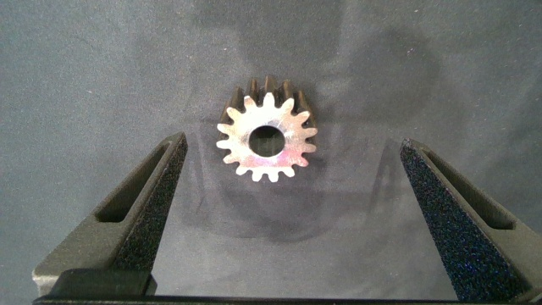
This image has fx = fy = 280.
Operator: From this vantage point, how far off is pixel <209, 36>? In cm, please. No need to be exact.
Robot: 12 centimetres
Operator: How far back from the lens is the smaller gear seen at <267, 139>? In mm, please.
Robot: 122 millimetres
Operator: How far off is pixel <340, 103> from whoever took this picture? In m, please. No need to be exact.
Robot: 0.13 metres
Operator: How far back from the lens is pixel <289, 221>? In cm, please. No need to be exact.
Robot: 17 centimetres
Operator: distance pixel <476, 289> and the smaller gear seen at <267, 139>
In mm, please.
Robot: 87 millimetres
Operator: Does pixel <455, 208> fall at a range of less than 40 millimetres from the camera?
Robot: nope
